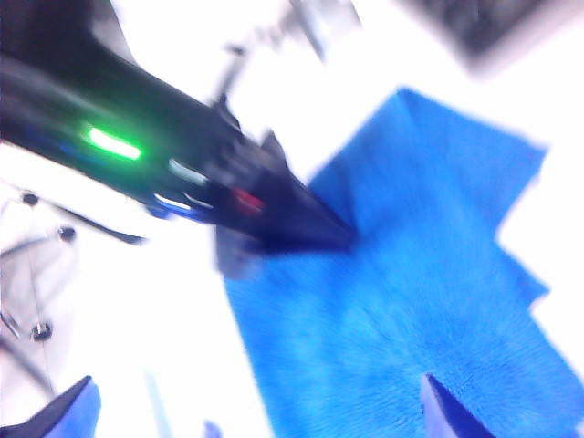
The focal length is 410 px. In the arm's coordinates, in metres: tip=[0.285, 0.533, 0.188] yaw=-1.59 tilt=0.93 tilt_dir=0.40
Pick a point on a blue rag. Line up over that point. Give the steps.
Blue rag: at (343, 328)
Where the gripper would land: (414, 356)
Gap right in the image ≈ -0.037 m
Gap up in the image ≈ 0.013 m
Image right, in the arm's axes = (cos(yaw), sin(yaw)) = (cos(-1.59), sin(-1.59)) = (-0.019, -1.000)
Image up, in the arm's axes = (-sin(yaw), cos(yaw)) = (1.000, -0.019)
Move = gap right × image right + gap up × image up = -0.037 × (-0.019, -1.000) + 0.013 × (1.000, -0.019) = (0.014, 0.037) m
Goal = tip + move = (0.285, 0.533) + (0.014, 0.037) = (0.299, 0.570) m
Distance to move = √(0.014² + 0.037²) = 0.040 m
Lined up already (within 0.02 m)? 0.040 ≥ 0.02, so no
